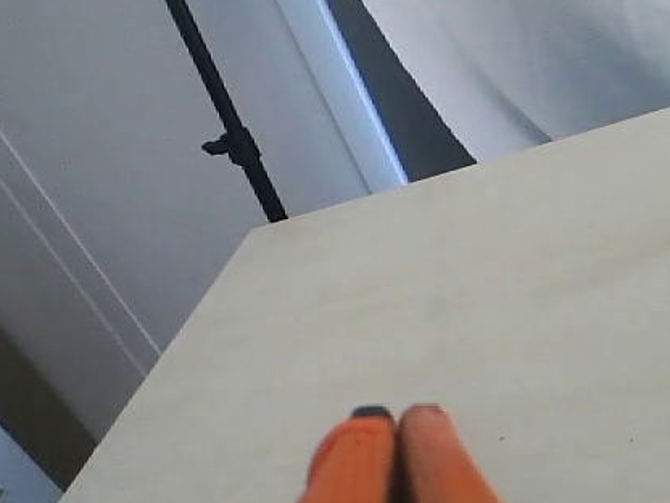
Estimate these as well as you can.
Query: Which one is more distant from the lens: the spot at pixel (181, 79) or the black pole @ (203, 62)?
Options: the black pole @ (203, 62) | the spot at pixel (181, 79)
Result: the spot at pixel (181, 79)
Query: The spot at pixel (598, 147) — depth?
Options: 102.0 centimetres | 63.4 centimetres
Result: 63.4 centimetres
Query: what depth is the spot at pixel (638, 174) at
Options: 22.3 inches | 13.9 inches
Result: 22.3 inches
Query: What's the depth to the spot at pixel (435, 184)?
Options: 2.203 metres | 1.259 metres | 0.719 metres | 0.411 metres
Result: 0.719 metres
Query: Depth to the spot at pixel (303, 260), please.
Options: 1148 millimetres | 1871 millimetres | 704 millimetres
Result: 704 millimetres
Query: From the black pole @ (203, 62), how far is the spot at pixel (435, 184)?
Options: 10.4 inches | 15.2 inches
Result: 10.4 inches
